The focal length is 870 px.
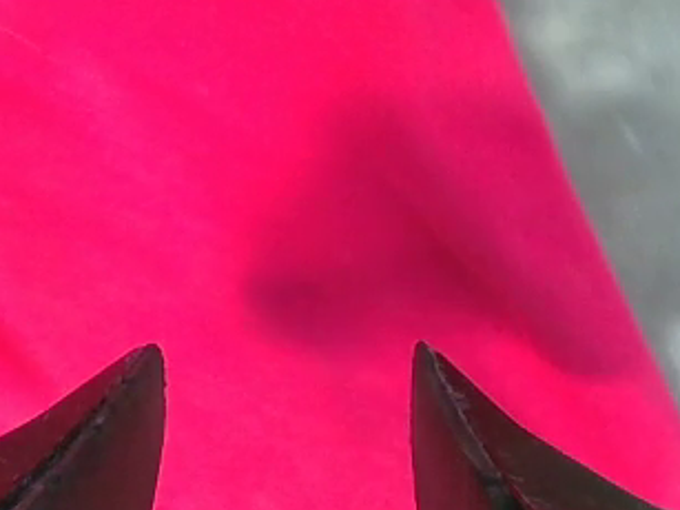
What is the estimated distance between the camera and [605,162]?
6.60 inches

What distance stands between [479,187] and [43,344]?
0.100m

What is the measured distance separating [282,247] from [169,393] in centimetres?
4.6

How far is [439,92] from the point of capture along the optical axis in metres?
0.160

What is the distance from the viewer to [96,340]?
0.189m

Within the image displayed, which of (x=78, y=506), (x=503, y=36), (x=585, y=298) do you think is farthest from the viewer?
(x=585, y=298)

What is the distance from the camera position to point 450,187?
16.6cm

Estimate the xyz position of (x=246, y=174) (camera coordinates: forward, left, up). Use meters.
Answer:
(0.169, 0.018, 0.016)

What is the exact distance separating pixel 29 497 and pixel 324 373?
110 millimetres

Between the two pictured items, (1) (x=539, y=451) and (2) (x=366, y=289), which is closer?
(1) (x=539, y=451)

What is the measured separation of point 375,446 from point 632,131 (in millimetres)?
88

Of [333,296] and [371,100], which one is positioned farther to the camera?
[333,296]

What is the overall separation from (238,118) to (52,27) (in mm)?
38

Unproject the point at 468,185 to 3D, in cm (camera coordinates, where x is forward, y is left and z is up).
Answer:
(16.7, -2.4, 1.3)

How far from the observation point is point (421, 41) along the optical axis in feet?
0.515

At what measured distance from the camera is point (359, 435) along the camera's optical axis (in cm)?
19.7

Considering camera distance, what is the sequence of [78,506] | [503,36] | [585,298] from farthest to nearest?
[585,298]
[503,36]
[78,506]

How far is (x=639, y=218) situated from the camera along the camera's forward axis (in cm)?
17.2

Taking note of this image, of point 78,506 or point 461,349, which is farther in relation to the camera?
point 461,349

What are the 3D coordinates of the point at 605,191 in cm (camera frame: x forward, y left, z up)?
(17.0, -5.1, 1.2)

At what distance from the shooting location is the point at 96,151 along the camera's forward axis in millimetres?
169

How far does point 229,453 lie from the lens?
200 millimetres

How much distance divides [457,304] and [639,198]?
4.1 centimetres
